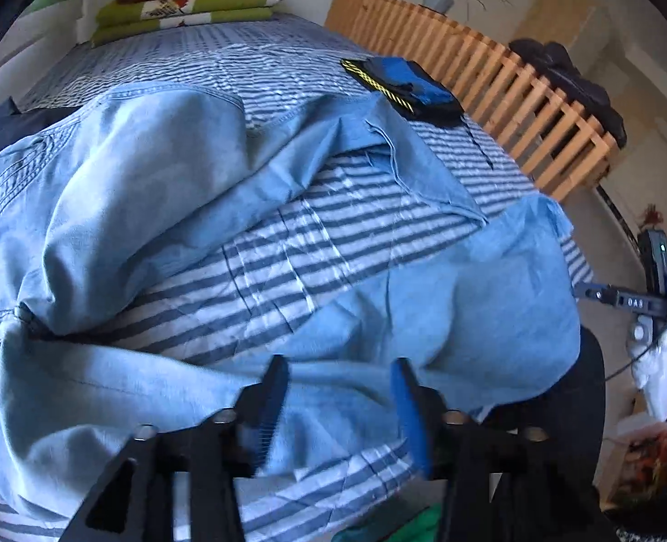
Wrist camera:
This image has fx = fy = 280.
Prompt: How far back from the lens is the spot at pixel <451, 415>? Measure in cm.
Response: 7.3 centimetres

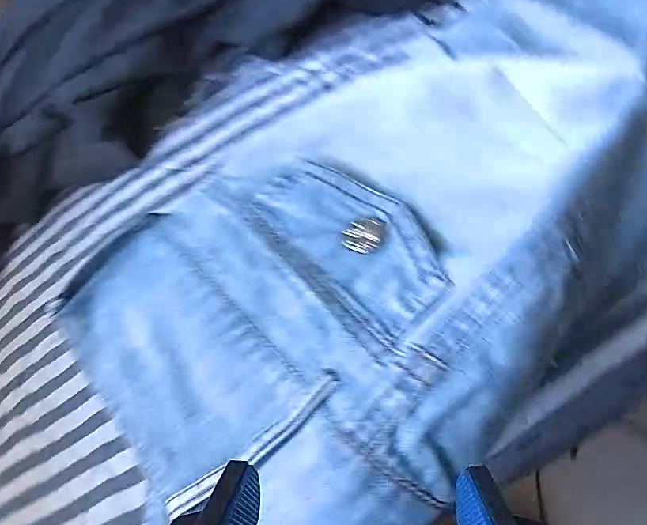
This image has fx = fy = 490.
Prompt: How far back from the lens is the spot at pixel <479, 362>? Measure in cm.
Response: 18.9 centimetres

